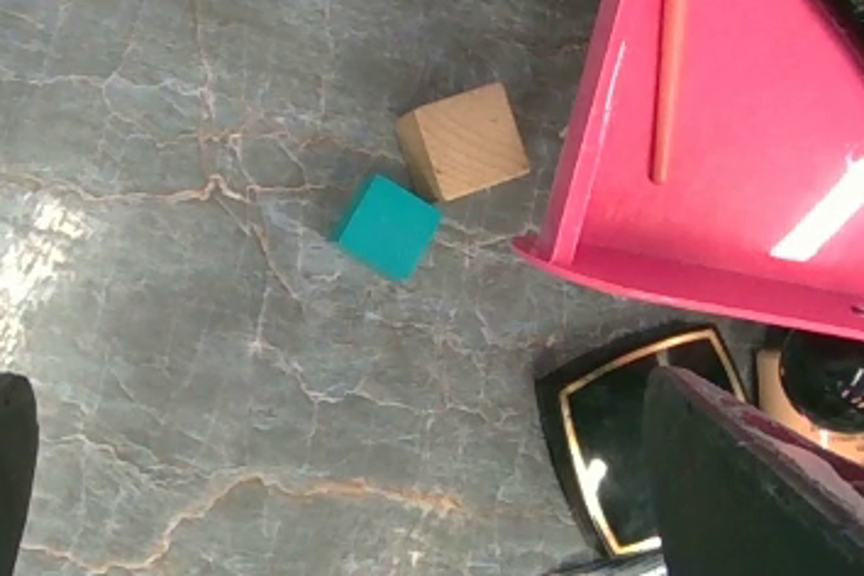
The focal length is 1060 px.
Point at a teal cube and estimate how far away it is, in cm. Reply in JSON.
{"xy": [386, 225], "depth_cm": 32.6}
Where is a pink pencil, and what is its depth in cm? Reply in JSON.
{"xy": [674, 18], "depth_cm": 24.2}
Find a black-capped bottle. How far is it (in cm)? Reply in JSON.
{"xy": [831, 384], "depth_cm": 24.9}
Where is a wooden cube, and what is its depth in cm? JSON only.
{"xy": [462, 140], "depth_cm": 32.4}
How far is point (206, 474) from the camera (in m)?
0.338
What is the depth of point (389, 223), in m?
0.326
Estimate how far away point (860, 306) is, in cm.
25.3
